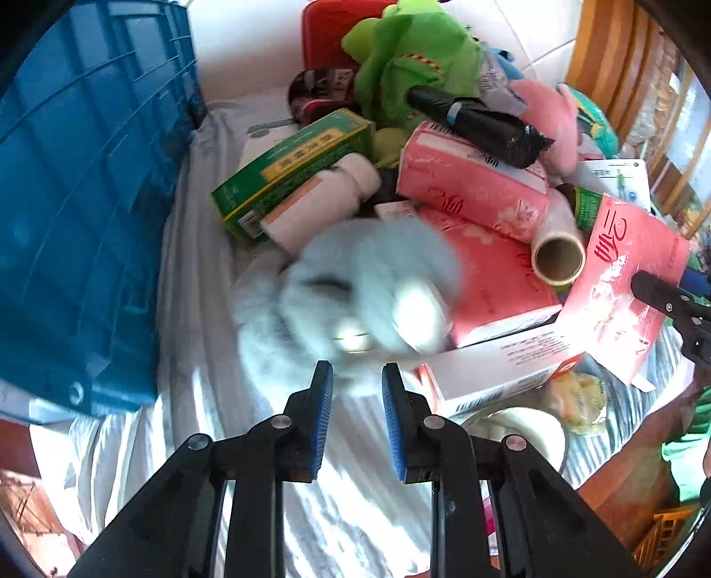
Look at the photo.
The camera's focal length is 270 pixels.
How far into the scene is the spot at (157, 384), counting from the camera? 17.7 centimeters
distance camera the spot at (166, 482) 4.7 centimeters
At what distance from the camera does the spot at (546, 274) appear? 16.2 centimeters
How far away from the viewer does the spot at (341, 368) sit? 13.7 centimeters
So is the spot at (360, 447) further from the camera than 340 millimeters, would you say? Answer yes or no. No
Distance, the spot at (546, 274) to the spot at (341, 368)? 15.8 centimeters
